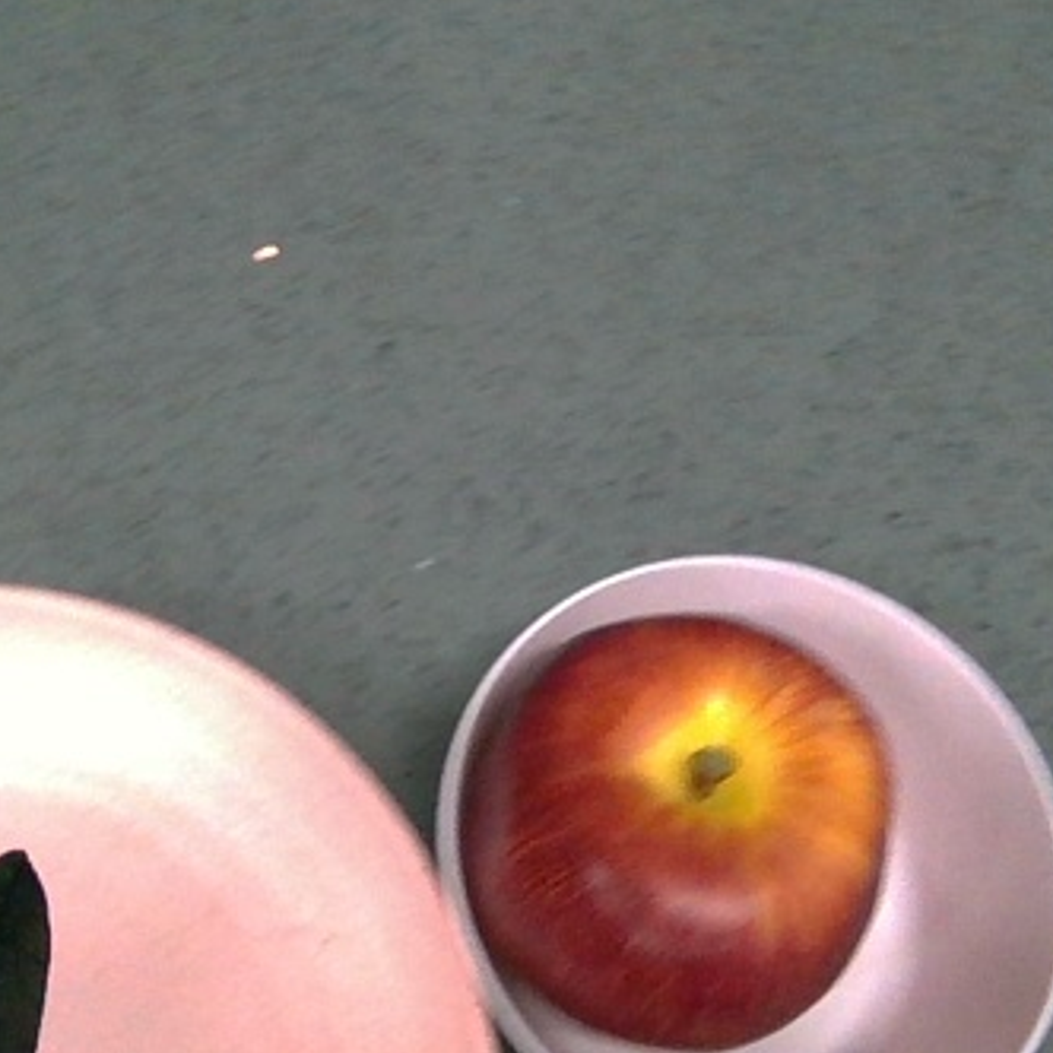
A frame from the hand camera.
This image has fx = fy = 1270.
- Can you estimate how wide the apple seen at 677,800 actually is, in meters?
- A gripper closing on the apple seen at 677,800 needs an opening of about 0.073 meters.
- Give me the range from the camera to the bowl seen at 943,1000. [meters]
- The distance from the camera to the bowl seen at 943,1000 is 0.248 meters.
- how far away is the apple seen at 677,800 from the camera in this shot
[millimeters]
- The apple seen at 677,800 sits 215 millimeters from the camera.
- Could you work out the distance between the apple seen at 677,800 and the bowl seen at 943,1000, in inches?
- Measured in 3D, the distance from the apple seen at 677,800 to the bowl seen at 943,1000 is 3.1 inches.
